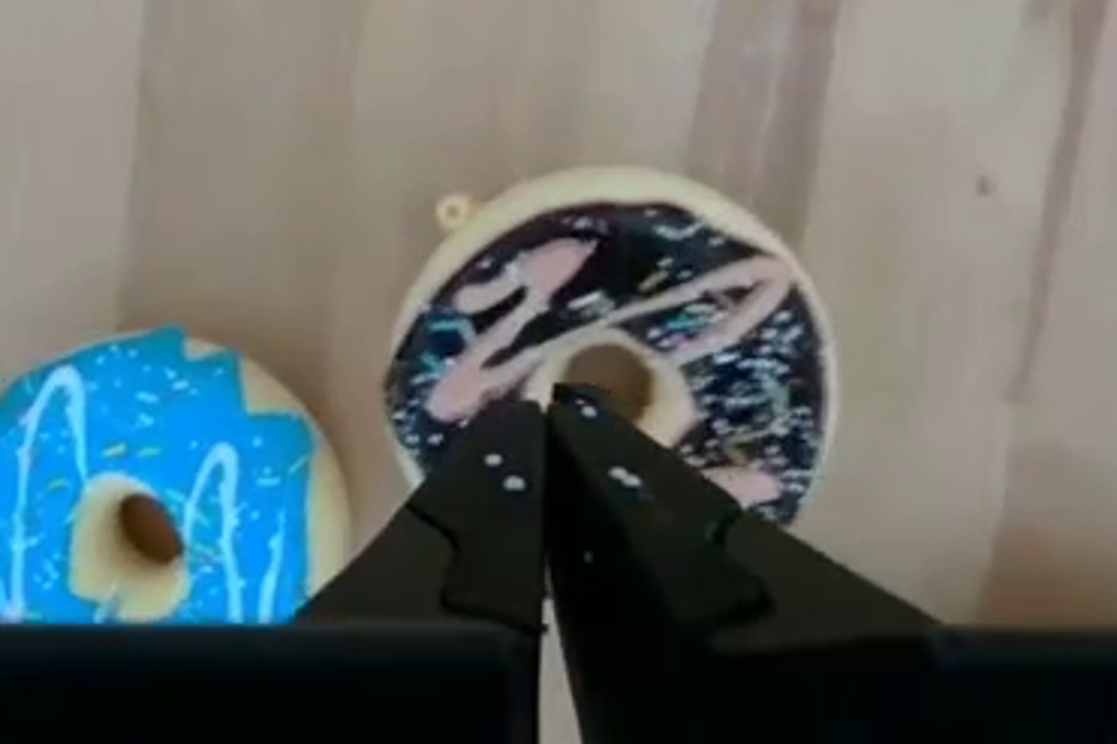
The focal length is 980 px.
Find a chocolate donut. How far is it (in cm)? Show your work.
Position in the image: (609, 260)
Edge pixels: (408, 303), (832, 362)
Size in pixels = sqrt((832 - 408)^2 + (362 - 303)^2) = 428 px
True size: about 7.5 cm
Distance from the camera = focal length * true size / size in pixels = 980 * 7.5 / 428 = 17.2 cm
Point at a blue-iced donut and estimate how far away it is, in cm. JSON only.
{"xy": [155, 417], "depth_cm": 18.4}
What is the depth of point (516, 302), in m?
0.17
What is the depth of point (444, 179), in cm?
19.8
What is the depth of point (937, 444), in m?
0.19
